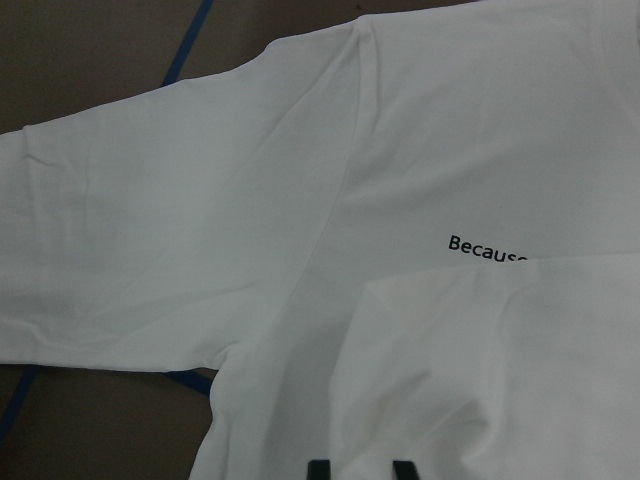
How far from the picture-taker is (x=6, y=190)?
35.1cm

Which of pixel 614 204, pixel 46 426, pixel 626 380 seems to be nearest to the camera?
pixel 626 380

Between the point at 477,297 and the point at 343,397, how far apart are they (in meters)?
0.10

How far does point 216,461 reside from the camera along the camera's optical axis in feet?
0.89

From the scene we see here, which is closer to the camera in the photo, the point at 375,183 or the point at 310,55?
the point at 375,183

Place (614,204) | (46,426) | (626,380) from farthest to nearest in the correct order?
(46,426) > (614,204) > (626,380)

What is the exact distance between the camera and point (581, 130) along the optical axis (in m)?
0.28

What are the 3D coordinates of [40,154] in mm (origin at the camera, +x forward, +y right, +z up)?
(354, -216, 65)

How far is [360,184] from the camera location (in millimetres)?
300

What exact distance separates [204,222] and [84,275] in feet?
0.30

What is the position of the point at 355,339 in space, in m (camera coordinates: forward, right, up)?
(0.251, 0.019, -0.055)

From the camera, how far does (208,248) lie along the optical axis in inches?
12.13

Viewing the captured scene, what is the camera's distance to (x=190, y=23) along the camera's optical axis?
1.184 ft

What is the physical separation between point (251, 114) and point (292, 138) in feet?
0.12

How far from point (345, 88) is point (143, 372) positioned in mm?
231

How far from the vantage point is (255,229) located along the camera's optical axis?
1.002 ft

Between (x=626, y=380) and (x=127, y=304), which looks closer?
(x=626, y=380)

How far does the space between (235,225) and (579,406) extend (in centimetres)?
22.7

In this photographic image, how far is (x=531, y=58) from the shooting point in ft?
0.99

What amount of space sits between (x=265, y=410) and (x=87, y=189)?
20.5 centimetres

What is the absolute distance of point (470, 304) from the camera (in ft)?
0.88

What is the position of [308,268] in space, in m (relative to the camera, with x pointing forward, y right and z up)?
(0.292, -0.008, -0.019)

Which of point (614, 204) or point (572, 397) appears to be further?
point (614, 204)
